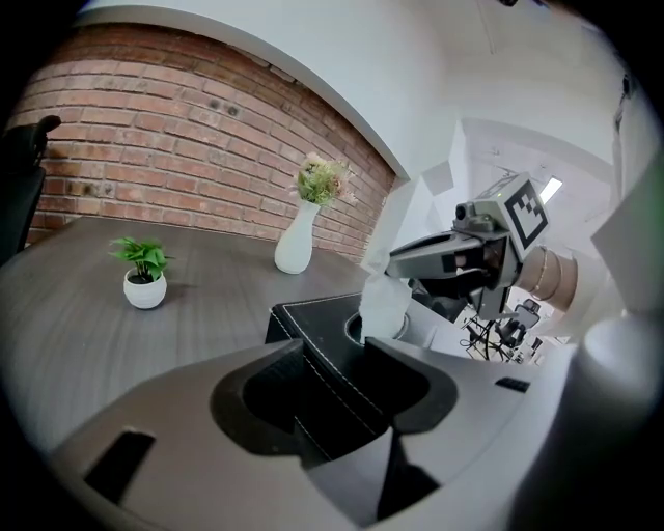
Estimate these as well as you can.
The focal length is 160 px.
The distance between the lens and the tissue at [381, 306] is 17.0 cm.
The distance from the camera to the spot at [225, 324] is 19.1 cm.
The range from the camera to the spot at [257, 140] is 45.6 cm.
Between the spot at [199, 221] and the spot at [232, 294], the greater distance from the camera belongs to the spot at [199, 221].
